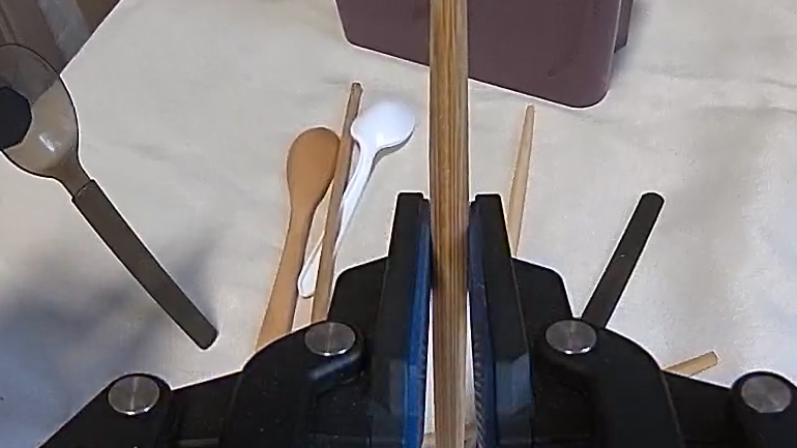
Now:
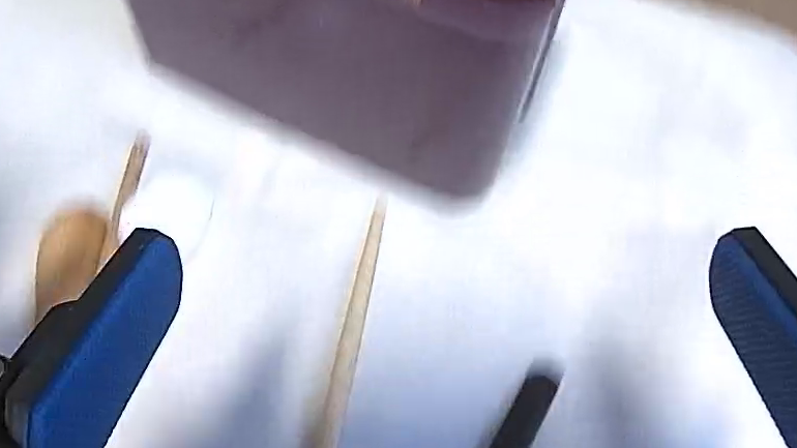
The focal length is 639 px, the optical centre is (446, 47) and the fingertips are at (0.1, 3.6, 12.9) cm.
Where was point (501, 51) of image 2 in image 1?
out of view
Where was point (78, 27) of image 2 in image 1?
[286, 23]
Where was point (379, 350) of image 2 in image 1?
[539, 191]
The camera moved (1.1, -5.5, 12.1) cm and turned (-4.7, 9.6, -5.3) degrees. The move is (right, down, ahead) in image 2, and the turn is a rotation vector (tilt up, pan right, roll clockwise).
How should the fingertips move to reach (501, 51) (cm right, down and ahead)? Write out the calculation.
Match in image 1: out of view, so can't triangulate
Depth by eye ≈ 18.0 cm
Right of the camera = (x − centre x) × depth ÷ focal length = (501 − 446) × 18.0 ÷ 639 = 1.5 cm
Down from the camera = (y − centre y) × depth ÷ focal length = (51 − 47) × 18.0 ÷ 639 = 0.1 cm
From the fingertips = (right, down, depth) − fingertips = (1.5, 0.1, 18.0) − (0.1, 3.6, 12.9) = (1.4, -3.5, 5.1) cm
Between the fingers? no
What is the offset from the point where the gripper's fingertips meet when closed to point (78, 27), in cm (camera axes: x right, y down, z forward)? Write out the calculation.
Match in image 1: (286, 23)
Lens distortion: too large to triangulate
Depth by eye ≈ 29.5 cm
Right of the camera ≈ -19.3 cm
Down from the camera ≈ -1.1 cm
From the fingertips = (right, down, depth) − fingertips = (-19.3, -1.1, 29.5) − (0.1, 3.6, 12.9) = (-19.4, -4.7, 16.6) cm
Between the fingers? no
